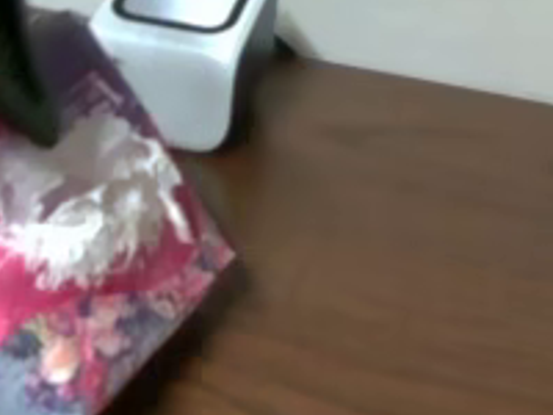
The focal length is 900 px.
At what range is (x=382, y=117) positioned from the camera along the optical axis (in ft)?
1.824

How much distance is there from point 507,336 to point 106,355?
0.176 metres

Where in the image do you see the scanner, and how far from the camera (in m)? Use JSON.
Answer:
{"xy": [189, 26], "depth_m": 0.484}

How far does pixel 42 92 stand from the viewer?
0.274 metres

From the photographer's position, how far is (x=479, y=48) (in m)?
0.582

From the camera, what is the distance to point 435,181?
492mm

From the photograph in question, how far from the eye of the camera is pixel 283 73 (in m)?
0.605

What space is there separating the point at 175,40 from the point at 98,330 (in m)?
0.221

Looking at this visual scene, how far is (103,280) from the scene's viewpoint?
299 millimetres

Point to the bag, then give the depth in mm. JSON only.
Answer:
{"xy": [6, 280], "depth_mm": 284}

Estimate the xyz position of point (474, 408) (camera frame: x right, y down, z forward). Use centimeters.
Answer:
(7.7, 7.8, 34.4)

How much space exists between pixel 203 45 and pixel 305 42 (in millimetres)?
160

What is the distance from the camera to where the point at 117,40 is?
48.2 centimetres

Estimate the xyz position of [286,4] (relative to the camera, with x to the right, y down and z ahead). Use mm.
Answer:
(8, -138, 611)

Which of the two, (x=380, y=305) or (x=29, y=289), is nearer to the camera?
(x=29, y=289)

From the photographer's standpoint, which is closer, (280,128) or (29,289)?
(29,289)

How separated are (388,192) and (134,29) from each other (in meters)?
0.160

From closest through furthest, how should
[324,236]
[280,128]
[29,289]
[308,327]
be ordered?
[29,289] < [308,327] < [324,236] < [280,128]

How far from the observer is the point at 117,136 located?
30.9cm
